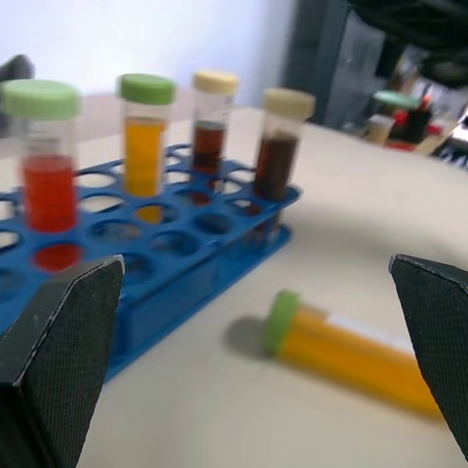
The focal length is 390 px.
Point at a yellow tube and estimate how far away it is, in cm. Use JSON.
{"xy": [318, 341], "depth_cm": 20.8}
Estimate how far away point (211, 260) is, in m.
0.24
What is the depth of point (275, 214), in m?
0.29
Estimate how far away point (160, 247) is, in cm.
22.7
